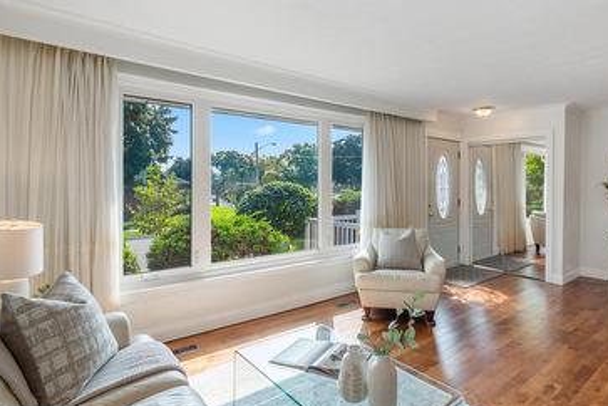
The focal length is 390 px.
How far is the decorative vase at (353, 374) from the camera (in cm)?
182.8
